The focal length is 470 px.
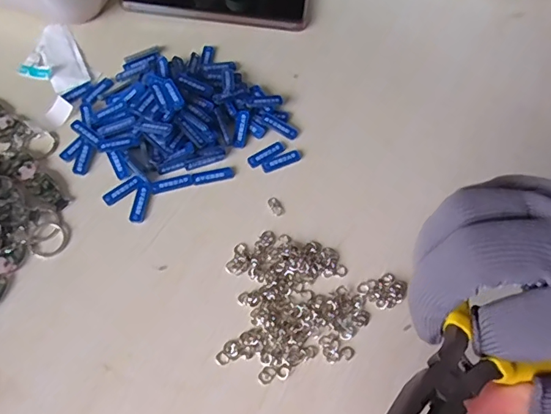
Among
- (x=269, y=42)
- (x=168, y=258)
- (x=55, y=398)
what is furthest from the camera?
(x=269, y=42)

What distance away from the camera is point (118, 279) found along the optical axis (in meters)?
0.309

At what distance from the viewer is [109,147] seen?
13.59 inches

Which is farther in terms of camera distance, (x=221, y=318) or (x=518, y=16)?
(x=518, y=16)

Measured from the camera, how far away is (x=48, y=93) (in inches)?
14.76

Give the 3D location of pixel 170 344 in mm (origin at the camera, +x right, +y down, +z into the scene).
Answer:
(-65, 85, 289)

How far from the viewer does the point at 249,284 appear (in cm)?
30.7

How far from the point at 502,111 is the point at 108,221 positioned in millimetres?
325

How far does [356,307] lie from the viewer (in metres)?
0.301

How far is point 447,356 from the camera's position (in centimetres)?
15.5

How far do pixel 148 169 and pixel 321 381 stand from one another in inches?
7.39

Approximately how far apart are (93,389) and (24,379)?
42 millimetres

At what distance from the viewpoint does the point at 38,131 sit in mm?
354

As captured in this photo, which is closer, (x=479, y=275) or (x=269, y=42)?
(x=479, y=275)

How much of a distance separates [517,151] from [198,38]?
11.00 inches

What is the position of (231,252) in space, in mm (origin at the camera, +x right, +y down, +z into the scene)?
(-30, 31, 318)

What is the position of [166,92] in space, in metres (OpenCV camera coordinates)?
(-0.081, -0.086, 0.349)

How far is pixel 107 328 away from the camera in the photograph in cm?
29.3

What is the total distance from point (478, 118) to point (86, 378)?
342 millimetres

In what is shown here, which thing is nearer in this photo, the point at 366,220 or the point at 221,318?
the point at 221,318

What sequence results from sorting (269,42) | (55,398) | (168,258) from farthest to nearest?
1. (269,42)
2. (168,258)
3. (55,398)

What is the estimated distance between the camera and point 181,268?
313 mm

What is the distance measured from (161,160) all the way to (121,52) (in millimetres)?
123
